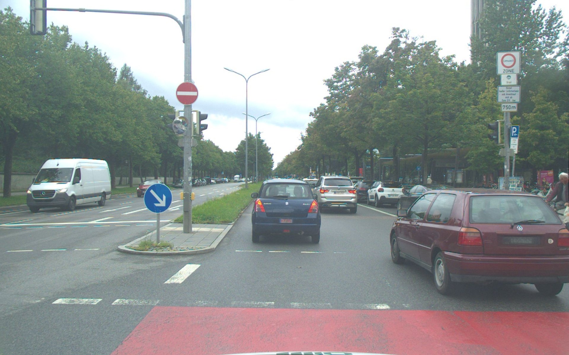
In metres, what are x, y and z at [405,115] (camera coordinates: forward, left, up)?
(27.37, -6.68, 3.21)

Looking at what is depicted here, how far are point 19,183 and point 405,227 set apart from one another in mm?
57778

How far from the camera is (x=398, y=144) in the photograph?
28.9 metres

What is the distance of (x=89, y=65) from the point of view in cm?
4783

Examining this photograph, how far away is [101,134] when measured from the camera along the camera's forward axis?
41021mm

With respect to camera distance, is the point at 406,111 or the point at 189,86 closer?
the point at 189,86

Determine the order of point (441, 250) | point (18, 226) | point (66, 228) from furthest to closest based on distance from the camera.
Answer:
point (18, 226), point (66, 228), point (441, 250)

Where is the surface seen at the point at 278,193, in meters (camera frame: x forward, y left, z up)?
(11.23, 0.24, -0.43)

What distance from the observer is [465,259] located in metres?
5.87

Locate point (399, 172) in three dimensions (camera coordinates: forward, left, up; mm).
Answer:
(34325, -7929, 124)

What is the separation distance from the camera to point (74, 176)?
24.8 meters

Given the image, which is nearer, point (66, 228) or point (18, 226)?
point (66, 228)

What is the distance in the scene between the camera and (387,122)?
84.4 ft

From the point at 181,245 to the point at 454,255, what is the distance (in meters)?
6.19

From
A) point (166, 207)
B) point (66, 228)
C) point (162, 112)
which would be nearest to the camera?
point (166, 207)

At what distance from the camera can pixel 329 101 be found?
161 feet

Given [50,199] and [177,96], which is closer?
[177,96]

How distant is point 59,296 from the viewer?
6.16 metres

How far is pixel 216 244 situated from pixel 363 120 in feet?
81.9

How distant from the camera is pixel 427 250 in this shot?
7174 millimetres

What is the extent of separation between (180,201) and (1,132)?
1091 inches

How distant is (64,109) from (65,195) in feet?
34.2

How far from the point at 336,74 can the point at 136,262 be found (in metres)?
42.7
